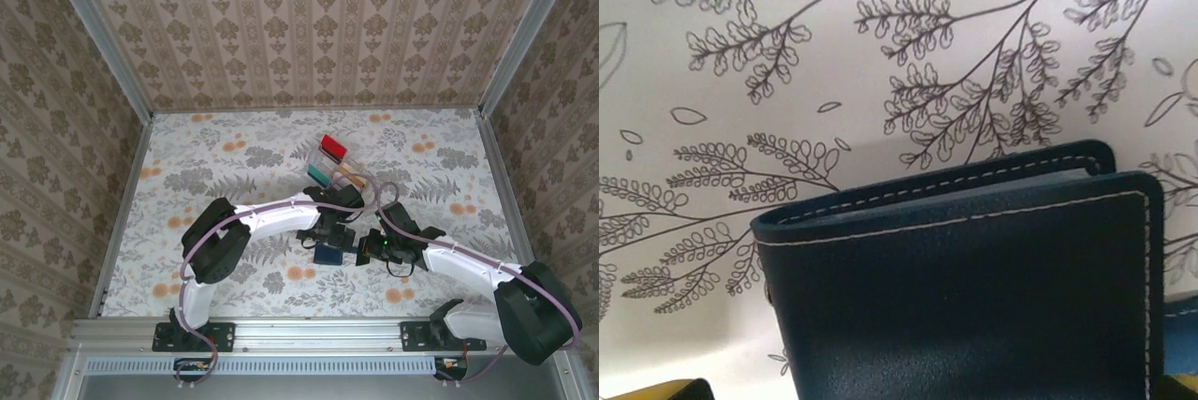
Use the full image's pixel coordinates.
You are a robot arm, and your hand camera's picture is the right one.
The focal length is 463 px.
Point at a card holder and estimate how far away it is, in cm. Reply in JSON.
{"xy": [966, 300], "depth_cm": 8.7}
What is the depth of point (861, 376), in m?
0.09
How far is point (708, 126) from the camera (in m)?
0.10
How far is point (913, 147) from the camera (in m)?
0.10
